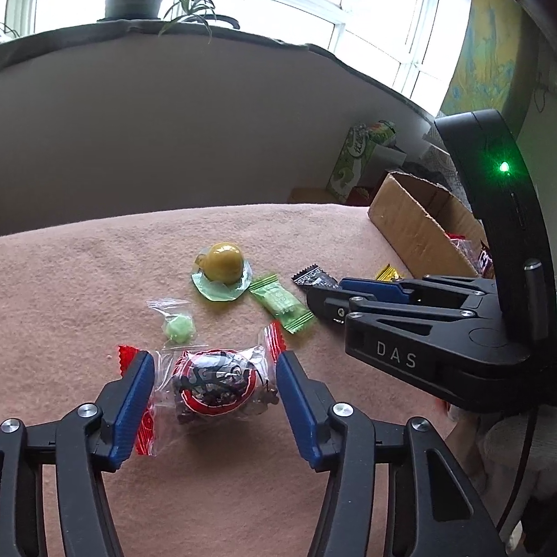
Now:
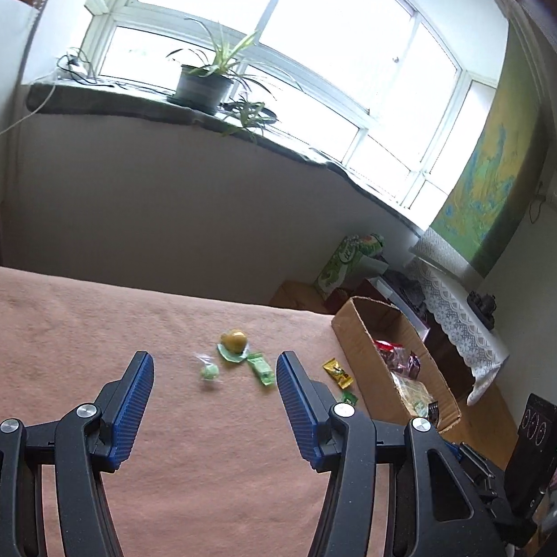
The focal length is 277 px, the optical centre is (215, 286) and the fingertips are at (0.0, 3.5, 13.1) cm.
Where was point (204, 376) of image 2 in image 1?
[168, 341]
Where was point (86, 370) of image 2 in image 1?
out of view
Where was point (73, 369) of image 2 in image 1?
out of view
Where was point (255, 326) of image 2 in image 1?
[256, 234]
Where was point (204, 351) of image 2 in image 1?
[168, 292]
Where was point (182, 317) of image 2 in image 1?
[127, 244]
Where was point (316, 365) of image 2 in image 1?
[367, 278]
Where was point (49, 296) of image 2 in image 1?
out of view
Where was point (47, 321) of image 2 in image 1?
out of view
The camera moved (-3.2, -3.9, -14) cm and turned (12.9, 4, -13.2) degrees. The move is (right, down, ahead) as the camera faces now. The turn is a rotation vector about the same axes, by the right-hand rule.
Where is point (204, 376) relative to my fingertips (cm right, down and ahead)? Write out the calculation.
Same point in image 1: (168, 341)
Lens distortion: small
Corrected for the turn = (168, 341) rotated by (-12.9, -4, 13.2) degrees = (124, 395)
Parallax in x = 124 − 204 = -80 px
Pixels from centre = 124 − 215 = -91 px
Depth = (focal length × move right − pixels from centre × move ahead) / parallax = (277 × (-3.2) − (-91) × (-14)) / (-80) = (-886.4 − 1274) / (-80) = -2160.4 / (-80) = 27.0 cm
Right of the camera ≈ -1.2 cm
Down from the camera ≈ 9.1 cm
Offset = (right, down, depth) − fingertips = (-1.2, 9.1, 27.0) − (0.0, 3.5, 13.1) = (-1.2, 5.6, 13.9) cm
If I closed now, would that point be between the fingertips? no
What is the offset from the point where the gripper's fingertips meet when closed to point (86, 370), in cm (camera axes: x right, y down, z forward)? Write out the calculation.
Same point in image 1: out of view, so can't triangulate
Estimated depth ≈ 22.7 cm
Right of the camera ≈ -11.9 cm
Down from the camera ≈ 7.8 cm
Offset = (right, down, depth) − fingertips = (-11.9, 7.8, 22.7) − (0.0, 3.5, 13.1) = (-11.9, 4.3, 9.6) cm
If I closed now, would that point be between the fingertips? no
